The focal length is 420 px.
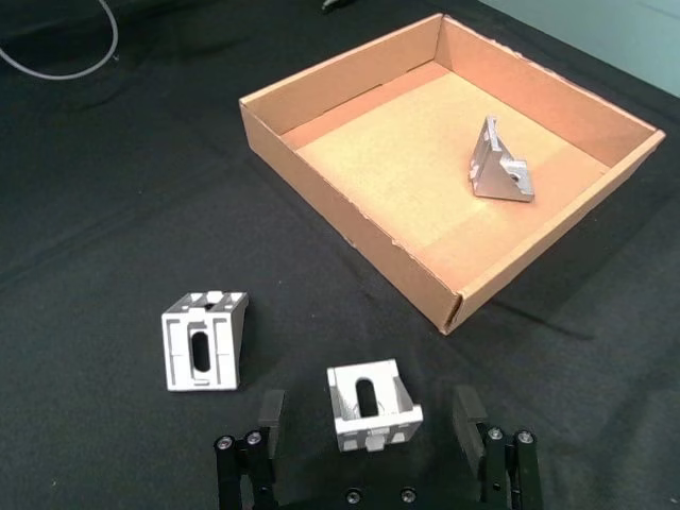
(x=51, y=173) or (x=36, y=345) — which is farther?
(x=51, y=173)

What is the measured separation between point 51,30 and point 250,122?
278mm

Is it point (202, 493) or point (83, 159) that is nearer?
point (202, 493)

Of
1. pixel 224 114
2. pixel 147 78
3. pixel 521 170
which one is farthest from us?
pixel 147 78

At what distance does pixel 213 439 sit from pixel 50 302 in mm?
128

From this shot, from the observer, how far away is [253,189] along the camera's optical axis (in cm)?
28.9

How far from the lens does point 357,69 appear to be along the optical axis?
0.332 m

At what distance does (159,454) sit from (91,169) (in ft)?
0.690

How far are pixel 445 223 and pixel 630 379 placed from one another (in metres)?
0.132

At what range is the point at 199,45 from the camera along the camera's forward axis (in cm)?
39.6

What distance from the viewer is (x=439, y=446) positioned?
0.197 meters

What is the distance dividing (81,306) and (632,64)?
0.761 m

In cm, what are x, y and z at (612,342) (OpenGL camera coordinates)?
(15.1, -4.8, -22.8)

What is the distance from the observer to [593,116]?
30.1cm

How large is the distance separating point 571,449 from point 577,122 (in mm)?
235

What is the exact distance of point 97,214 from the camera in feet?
0.905

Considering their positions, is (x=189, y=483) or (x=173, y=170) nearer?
(x=189, y=483)

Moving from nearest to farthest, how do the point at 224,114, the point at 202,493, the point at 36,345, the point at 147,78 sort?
the point at 202,493 → the point at 36,345 → the point at 224,114 → the point at 147,78

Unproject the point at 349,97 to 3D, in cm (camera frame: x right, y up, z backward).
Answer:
(0.8, 13.1, -34.4)

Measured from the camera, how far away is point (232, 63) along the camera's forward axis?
380 mm

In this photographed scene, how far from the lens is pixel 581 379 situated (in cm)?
21.6

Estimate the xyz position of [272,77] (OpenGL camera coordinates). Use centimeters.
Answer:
(-5.9, 15.8, -36.8)

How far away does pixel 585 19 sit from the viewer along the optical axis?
632 mm
